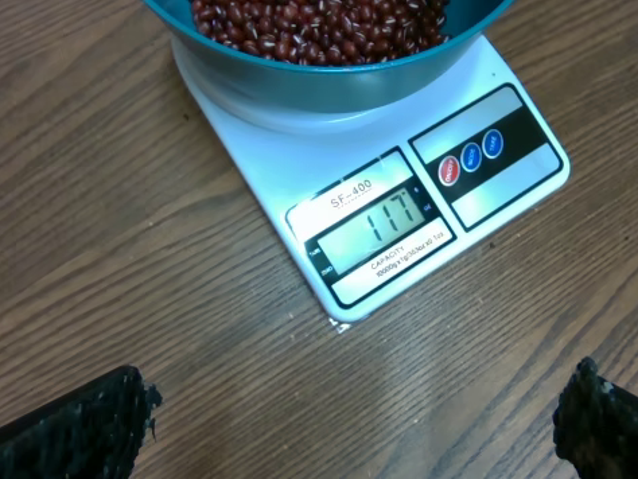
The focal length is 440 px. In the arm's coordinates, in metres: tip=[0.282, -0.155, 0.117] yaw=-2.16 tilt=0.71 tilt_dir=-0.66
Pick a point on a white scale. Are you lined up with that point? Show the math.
White scale: at (385, 183)
Where the gripper would land if lowered straight down: (345, 369)
Gap right in the picture ≈ 0.019 m
Gap up in the picture ≈ 0.091 m
Picture right, in the arm's axes = (cos(yaw), sin(yaw)) = (cos(-2.16), sin(-2.16)) = (-0.556, -0.831)
Picture up, in the arm's axes = (-sin(yaw), cos(yaw)) = (0.831, -0.556)
Move = gap right · picture right + gap up · picture up = 0.019 · (-0.556, -0.831) + 0.091 · (0.831, -0.556) = (0.065, -0.066) m
New position = tip + move = (0.282, -0.155) + (0.065, -0.066) = (0.347, -0.221) m
Distance to move = √(0.065² + (-0.066)²) = 0.093 m
Lined up (within 0.02 m)? 0.093 ≥ 0.02, so no
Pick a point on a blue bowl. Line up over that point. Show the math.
Blue bowl: at (323, 89)
Where the gripper would land if lowered straight down: (345, 369)
Gap right in the picture ≈ -0.011 m
Gap up in the picture ≈ 0.099 m
Picture right, in the arm's axes = (cos(yaw), sin(yaw)) = (cos(-2.16), sin(-2.16)) = (-0.556, -0.831)
Picture up, in the arm's axes = (-sin(yaw), cos(yaw)) = (0.831, -0.556)
Move = gap right · picture right + gap up · picture up = -0.011 · (-0.556, -0.831) + 0.099 · (0.831, -0.556) = (0.088, -0.046) m
New position = tip + move = (0.282, -0.155) + (0.088, -0.046) = (0.370, -0.201) m
Distance to move = √(0.088² + (-0.046)²) = 0.099 m
Lined up already (within 0.02 m)? 0.099 ≥ 0.02, so no
